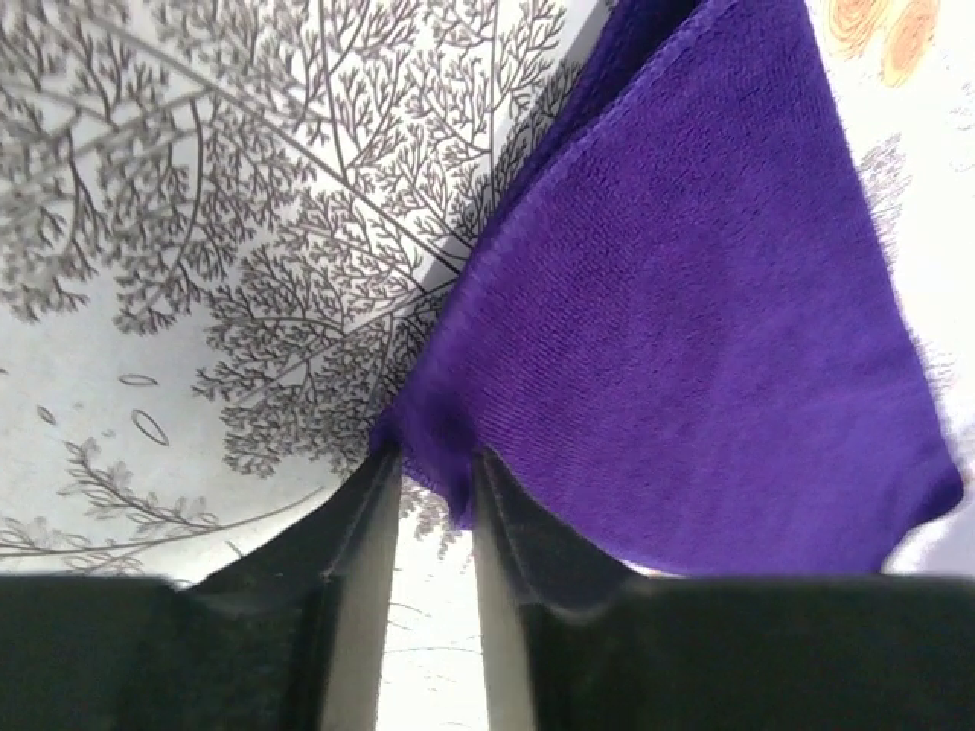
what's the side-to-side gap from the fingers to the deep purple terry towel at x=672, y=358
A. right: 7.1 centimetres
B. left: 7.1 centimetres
A
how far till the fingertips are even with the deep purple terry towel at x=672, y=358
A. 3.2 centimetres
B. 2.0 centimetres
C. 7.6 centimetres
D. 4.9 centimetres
D
